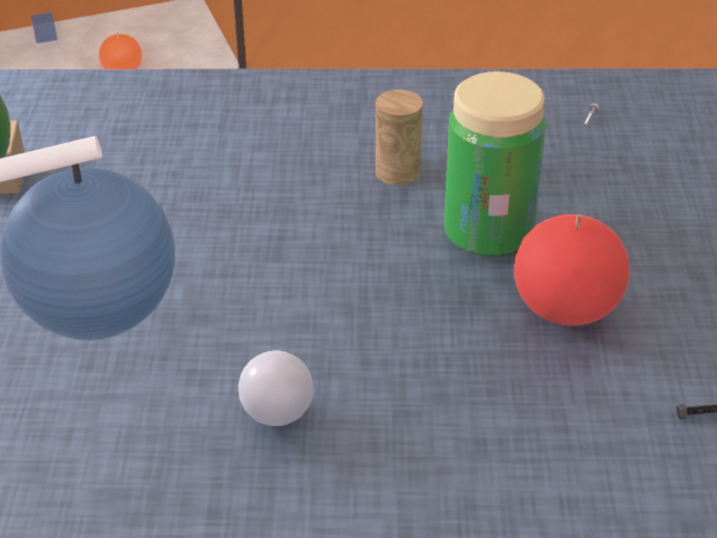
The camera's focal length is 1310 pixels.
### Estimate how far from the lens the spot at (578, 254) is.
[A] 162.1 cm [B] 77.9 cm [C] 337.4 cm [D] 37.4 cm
B

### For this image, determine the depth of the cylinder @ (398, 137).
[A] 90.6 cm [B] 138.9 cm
A

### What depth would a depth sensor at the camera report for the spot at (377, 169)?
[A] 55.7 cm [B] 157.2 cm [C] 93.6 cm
C

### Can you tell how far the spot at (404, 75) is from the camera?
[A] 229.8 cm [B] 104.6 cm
B

